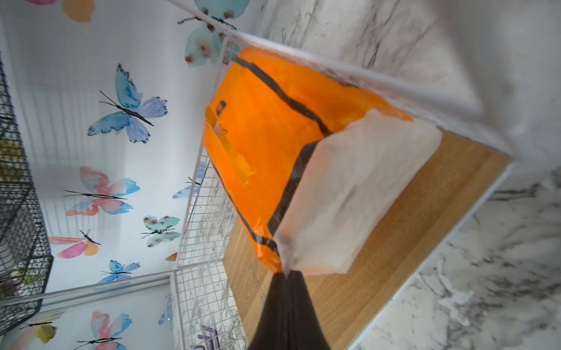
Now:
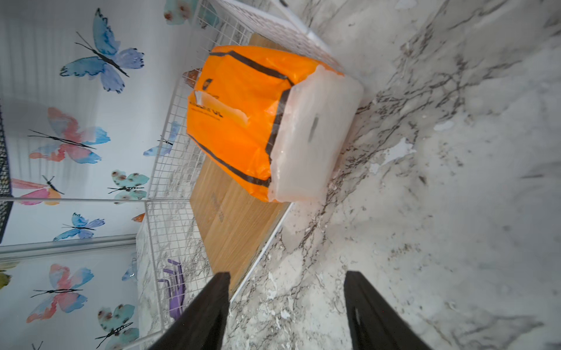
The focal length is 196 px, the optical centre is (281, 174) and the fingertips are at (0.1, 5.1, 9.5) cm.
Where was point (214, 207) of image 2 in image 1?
[253, 283]
